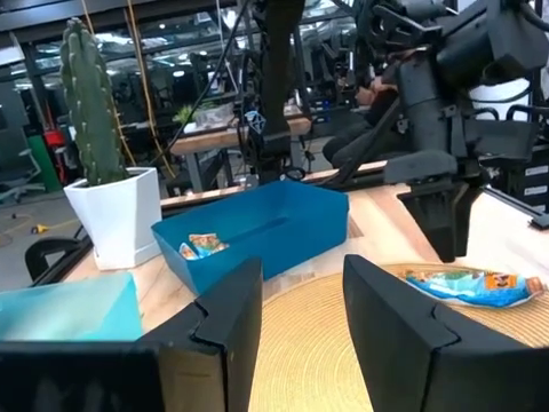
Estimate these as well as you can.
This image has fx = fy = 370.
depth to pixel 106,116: 22.0 in.
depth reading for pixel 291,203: 26.5 in.
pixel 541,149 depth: 29.0 in.
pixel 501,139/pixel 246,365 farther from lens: Pixel 501,139.
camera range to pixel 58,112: 160.9 in.
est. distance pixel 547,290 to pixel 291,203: 16.0 in.
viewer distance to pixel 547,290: 13.8 in.
